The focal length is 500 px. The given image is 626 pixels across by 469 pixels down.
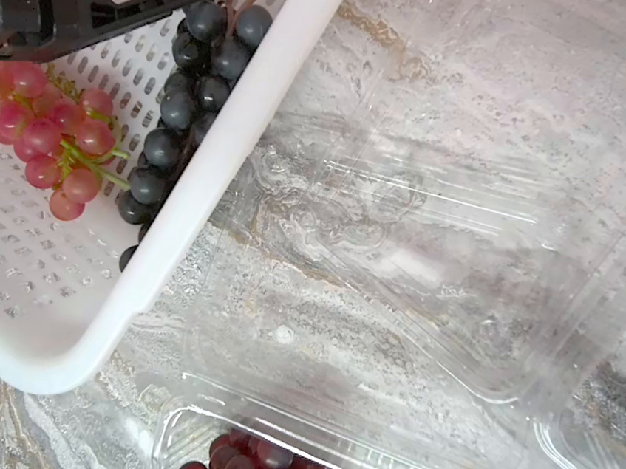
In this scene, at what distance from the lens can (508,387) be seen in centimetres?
26.0

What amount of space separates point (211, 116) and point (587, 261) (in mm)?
197

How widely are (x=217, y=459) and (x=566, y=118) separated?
9.46 inches

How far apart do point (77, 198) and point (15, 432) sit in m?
0.172

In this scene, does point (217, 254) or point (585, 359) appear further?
point (217, 254)

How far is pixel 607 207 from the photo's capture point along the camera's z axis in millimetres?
247

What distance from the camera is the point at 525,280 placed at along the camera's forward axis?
0.257m

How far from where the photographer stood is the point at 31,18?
17.5 centimetres

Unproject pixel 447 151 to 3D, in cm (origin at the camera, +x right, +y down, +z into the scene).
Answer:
(7.0, -4.1, 26.5)

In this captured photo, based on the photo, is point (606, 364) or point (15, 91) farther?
point (15, 91)

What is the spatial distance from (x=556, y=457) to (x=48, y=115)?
32.0 cm

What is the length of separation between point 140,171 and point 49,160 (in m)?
0.066

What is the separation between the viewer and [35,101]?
278 millimetres

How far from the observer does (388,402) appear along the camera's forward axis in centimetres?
27.4

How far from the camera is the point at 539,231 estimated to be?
25.5 cm

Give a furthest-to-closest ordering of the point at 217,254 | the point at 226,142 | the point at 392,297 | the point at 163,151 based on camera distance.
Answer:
the point at 217,254, the point at 392,297, the point at 163,151, the point at 226,142

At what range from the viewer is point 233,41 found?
243mm

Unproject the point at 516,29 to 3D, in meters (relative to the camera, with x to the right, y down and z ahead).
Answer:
(0.103, -0.097, 0.255)

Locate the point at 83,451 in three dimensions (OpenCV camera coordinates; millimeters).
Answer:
(-151, 132, 322)

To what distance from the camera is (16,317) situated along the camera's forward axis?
0.731ft

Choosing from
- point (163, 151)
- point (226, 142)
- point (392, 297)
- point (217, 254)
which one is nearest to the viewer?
point (226, 142)

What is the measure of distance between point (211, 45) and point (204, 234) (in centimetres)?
10.1
